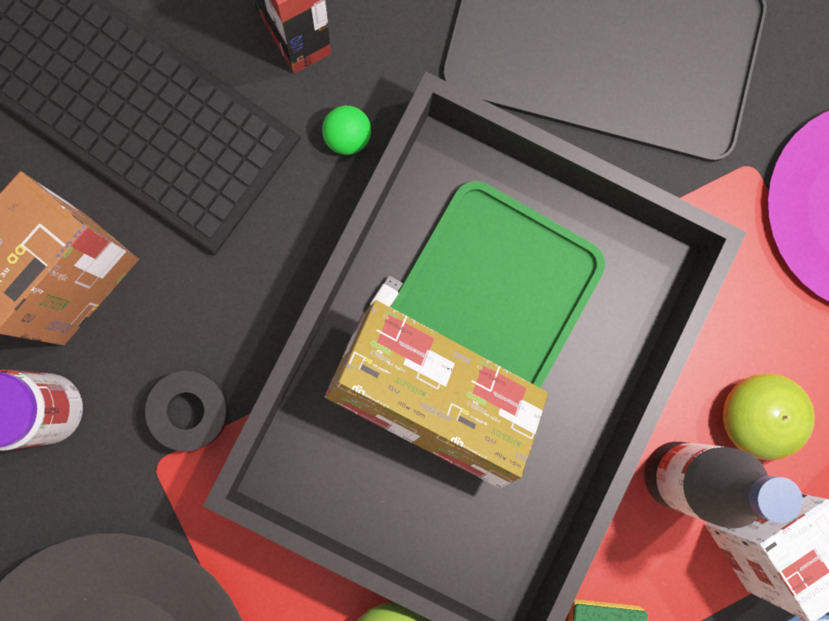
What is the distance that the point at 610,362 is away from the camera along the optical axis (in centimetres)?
92.3

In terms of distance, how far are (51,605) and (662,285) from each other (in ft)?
1.967

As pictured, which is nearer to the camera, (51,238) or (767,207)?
(51,238)

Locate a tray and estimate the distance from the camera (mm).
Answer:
(502, 281), 922 mm

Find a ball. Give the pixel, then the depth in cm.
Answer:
(346, 130), 89.2 cm

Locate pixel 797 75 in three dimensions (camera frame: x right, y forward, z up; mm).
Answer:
(354, 958, 217)

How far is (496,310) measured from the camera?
0.919 meters

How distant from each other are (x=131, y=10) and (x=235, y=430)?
15.36 inches

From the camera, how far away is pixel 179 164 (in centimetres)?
91.1

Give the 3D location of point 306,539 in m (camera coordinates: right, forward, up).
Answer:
(-0.086, 0.827, -0.183)

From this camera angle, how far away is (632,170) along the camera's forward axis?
0.943 m

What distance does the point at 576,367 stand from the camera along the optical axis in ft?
3.021

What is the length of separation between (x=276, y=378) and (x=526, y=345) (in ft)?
0.744

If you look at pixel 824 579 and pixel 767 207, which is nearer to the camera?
pixel 824 579

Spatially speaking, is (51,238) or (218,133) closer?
(51,238)

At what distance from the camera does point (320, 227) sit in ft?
3.039

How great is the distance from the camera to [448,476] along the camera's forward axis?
0.908 meters

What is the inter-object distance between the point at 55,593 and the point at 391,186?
1.489 feet

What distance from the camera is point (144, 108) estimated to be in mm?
911
